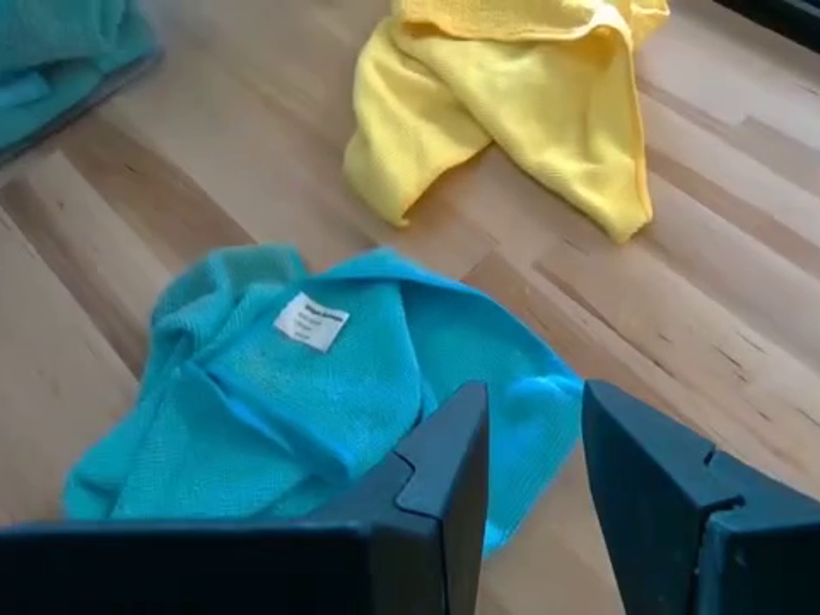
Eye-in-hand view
<question>Sighting down the gripper, is the yellow towel at (x=515, y=86) within 3 centimetres of that line?</question>
<answer>No.</answer>
<question>Teleop check — nudging the hand 60 centimetres forward, would it still be short of the yellow towel at (x=515, y=86)?</question>
<answer>No.</answer>
